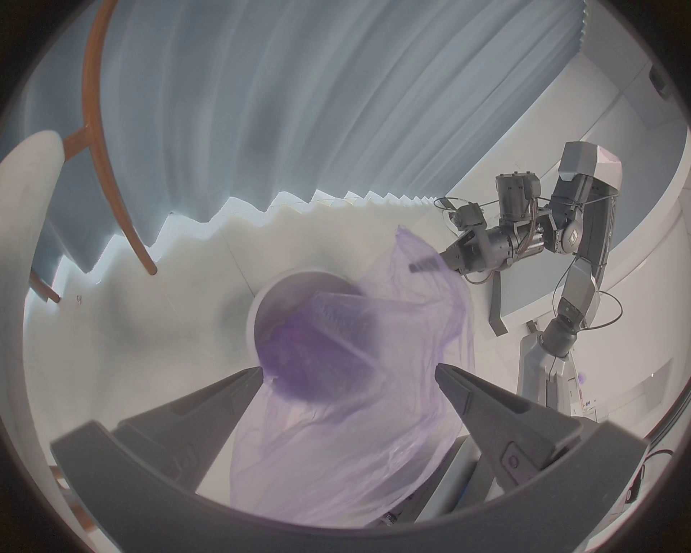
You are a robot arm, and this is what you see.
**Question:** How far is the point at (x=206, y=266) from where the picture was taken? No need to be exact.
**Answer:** Approximately 447 millimeters.

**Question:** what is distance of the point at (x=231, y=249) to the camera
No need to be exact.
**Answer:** Approximately 509 millimeters.

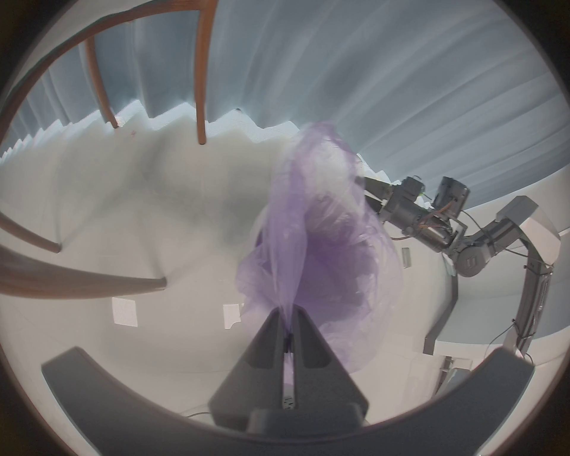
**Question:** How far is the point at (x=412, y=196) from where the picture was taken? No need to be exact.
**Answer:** Approximately 225 millimeters.

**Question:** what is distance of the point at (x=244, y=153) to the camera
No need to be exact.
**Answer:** Approximately 469 millimeters.

